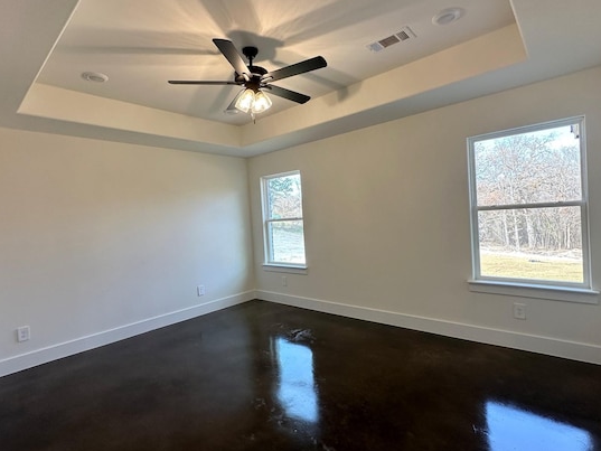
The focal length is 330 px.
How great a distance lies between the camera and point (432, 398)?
2412 millimetres

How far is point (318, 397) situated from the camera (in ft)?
8.20

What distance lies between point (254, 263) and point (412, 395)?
3.62 metres

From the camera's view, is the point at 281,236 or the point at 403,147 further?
the point at 281,236

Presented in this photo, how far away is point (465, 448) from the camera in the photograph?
1907mm

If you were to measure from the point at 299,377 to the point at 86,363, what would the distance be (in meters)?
2.28

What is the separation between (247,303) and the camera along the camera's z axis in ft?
17.5

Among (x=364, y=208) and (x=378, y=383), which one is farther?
(x=364, y=208)

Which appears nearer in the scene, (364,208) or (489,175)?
(489,175)

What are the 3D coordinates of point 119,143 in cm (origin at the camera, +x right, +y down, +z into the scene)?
(-226, -102, 405)

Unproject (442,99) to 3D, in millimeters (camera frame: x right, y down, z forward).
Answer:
(1403, -1249, 3232)

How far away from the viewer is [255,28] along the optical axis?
2.36 metres

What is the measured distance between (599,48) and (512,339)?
2.51m

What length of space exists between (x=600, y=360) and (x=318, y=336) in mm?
2517

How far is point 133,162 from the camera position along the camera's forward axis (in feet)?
13.8

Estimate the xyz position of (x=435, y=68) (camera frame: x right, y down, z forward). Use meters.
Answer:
(1.21, -1.40, 2.93)

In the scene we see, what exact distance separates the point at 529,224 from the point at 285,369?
8.67 feet

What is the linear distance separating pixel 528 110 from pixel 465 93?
0.57 m

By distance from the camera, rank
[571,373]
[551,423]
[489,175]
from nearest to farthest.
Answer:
[551,423] → [571,373] → [489,175]

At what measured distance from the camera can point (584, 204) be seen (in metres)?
2.78

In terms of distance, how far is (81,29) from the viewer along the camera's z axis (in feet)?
7.38

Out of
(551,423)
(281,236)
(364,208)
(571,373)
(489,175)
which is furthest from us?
(281,236)

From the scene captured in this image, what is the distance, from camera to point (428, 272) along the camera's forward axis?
146 inches
